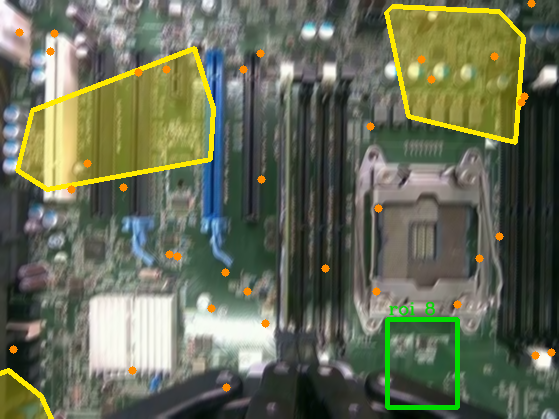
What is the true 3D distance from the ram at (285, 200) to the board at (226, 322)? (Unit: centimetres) 7.9 centimeters
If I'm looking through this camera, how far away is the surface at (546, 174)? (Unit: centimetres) 19.3 centimeters
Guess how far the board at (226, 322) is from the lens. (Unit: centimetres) 19.3 centimeters
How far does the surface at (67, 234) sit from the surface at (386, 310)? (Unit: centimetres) 18.4 centimeters
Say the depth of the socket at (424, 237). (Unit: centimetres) 19.2 centimeters
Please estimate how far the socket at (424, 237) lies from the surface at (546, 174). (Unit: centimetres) 7.9 centimeters
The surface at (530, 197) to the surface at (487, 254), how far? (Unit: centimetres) 4.1 centimeters
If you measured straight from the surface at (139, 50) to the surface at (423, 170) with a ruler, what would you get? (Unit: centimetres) 16.7 centimeters
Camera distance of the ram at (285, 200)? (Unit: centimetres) 17.1 centimeters
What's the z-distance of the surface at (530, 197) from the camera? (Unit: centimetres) 19.3 centimeters
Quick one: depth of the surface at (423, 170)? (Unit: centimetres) 19.1 centimeters
